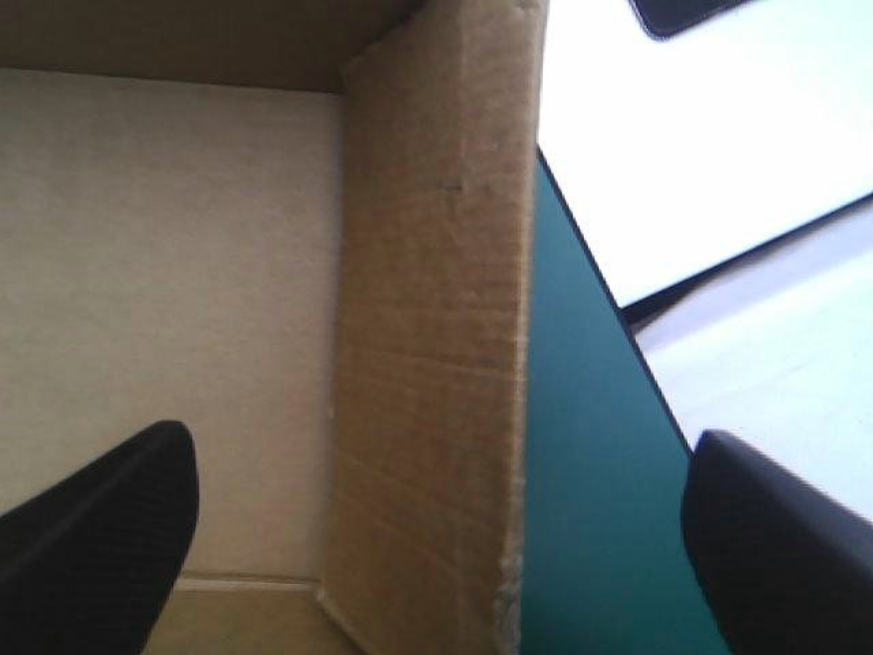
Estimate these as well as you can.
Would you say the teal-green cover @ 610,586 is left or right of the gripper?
right
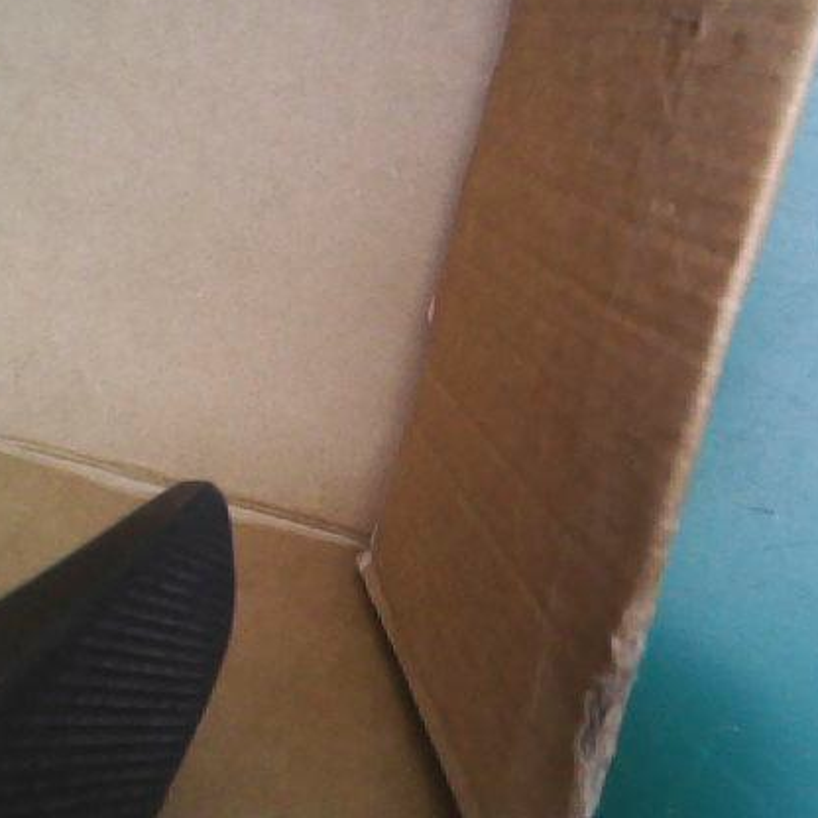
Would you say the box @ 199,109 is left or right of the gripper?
left
